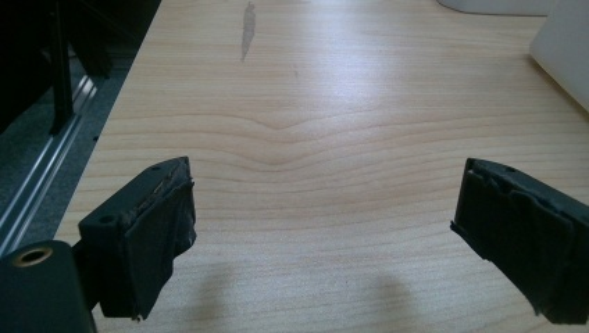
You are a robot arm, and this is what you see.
**Answer this for the image: the point at (503, 118) closer to the camera than the point at (202, 267)?
A: Yes
B: No**
B: No

**Is the point at (264, 197) farther from the camera than the point at (566, 144)?
A: Yes
B: No**
B: No

**Depth to the point at (502, 86), please.
A: 205 mm
B: 115 mm**
A: 205 mm

**Which is nearer to us in this shot, the point at (439, 265) or the point at (388, 183)?
A: the point at (439, 265)
B: the point at (388, 183)**
A: the point at (439, 265)

